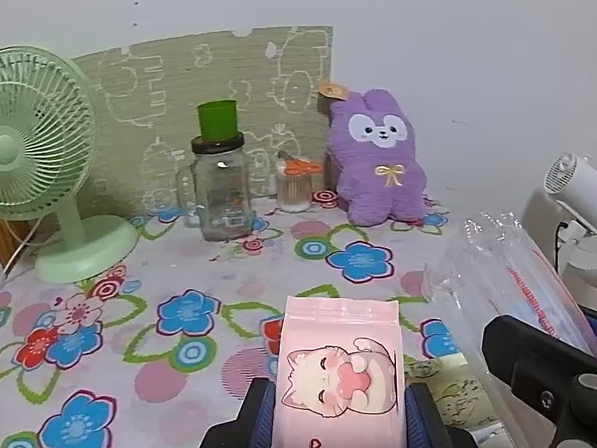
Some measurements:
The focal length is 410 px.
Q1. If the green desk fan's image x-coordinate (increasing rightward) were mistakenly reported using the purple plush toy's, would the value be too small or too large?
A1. too large

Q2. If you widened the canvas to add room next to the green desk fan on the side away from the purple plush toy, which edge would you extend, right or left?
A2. left

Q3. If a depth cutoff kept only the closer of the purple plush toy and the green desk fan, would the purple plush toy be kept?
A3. no

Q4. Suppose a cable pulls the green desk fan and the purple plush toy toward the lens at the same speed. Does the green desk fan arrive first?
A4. yes

